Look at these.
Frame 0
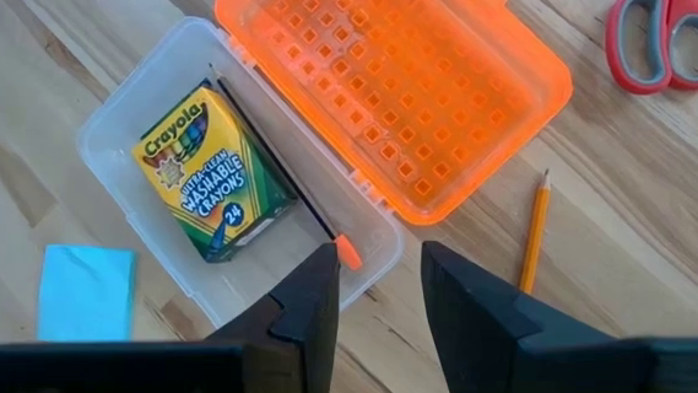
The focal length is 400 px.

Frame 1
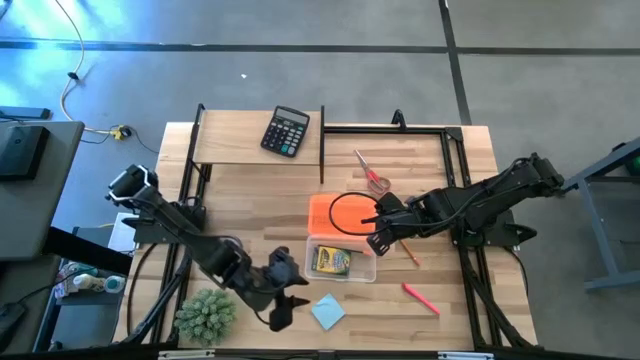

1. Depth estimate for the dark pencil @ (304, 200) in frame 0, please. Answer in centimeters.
That's 27.7 centimeters.
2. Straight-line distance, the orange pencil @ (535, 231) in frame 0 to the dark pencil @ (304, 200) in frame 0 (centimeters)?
15.5 centimeters
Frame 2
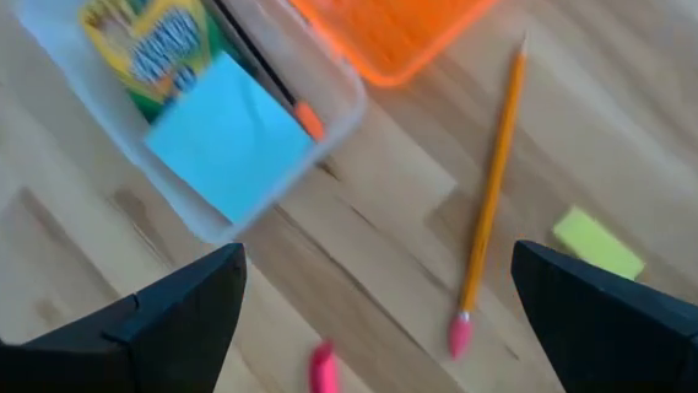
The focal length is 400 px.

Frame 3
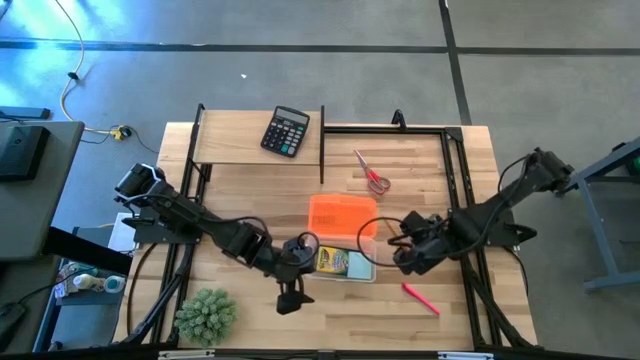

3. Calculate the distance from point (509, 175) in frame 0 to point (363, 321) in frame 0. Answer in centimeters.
Best guess: 13.9 centimeters.
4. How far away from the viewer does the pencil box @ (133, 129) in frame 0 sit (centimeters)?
Its depth is about 28.9 centimeters.
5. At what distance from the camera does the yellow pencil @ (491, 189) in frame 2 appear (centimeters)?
Looks like 24.2 centimeters.
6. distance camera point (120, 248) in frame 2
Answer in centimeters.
About 26.7 centimeters from the camera.
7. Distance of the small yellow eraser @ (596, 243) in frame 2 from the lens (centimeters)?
The depth is 23.8 centimeters.
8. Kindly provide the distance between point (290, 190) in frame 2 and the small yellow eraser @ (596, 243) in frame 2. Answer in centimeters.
Around 19.0 centimeters.
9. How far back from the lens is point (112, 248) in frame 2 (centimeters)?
Approximately 26.8 centimeters.
